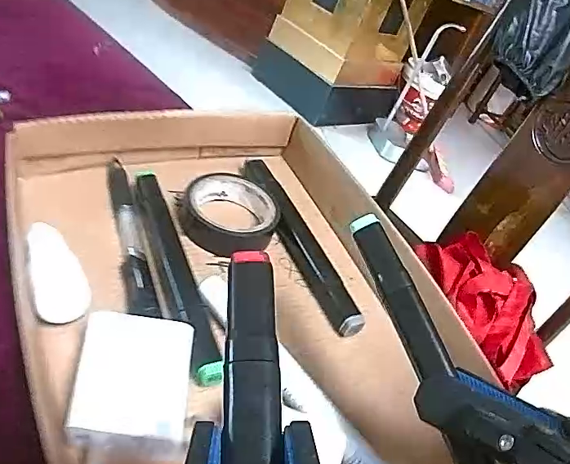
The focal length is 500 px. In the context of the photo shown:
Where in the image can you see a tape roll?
[230,214]

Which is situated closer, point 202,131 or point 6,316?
point 6,316

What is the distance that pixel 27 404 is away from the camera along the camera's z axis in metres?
0.195

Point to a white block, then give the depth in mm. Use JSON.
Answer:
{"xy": [132, 377], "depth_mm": 191}

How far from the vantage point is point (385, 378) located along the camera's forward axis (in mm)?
263

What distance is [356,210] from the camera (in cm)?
32.5

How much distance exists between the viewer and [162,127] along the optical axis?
32.1 centimetres

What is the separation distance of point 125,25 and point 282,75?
0.903 meters

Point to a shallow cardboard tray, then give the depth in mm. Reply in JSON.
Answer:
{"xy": [331, 198], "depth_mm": 343}

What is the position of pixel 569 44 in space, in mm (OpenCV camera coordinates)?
(407, -281, 607)

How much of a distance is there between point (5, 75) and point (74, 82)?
65 mm

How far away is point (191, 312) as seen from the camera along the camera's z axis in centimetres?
23.8

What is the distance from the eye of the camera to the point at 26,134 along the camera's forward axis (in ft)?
0.904

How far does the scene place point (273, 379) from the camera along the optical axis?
121 mm

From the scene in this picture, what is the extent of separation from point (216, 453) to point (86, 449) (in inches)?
4.16

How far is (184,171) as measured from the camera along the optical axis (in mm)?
336

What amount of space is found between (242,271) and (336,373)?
0.421 feet

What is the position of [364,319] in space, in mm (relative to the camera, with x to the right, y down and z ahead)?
(47, 50, 289)

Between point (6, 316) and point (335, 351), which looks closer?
point (6, 316)

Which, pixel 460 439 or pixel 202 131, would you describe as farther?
pixel 202 131
